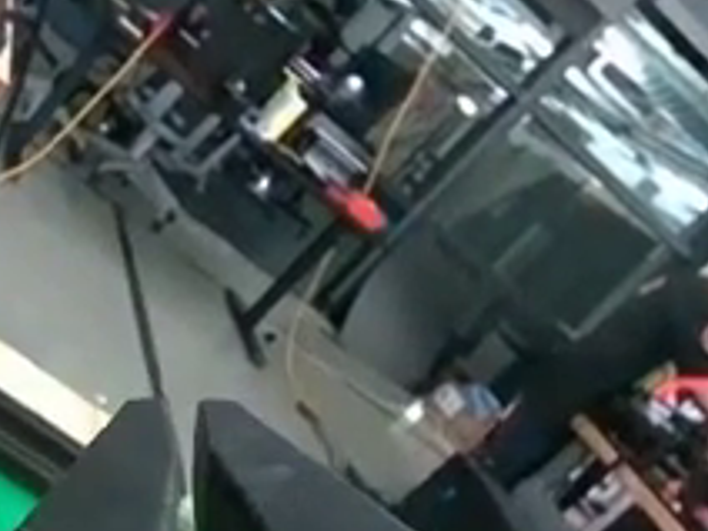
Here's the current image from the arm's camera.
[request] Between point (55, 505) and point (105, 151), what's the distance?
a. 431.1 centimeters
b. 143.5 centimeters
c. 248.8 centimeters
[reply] a
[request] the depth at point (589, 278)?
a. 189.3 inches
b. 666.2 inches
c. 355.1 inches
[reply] a
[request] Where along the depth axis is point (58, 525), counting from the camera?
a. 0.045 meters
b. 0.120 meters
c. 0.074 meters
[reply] c
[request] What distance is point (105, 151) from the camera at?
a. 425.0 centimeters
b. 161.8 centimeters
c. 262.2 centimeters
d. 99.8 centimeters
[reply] a
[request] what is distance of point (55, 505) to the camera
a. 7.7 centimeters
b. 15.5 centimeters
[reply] a
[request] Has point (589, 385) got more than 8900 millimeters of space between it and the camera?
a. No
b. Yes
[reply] a
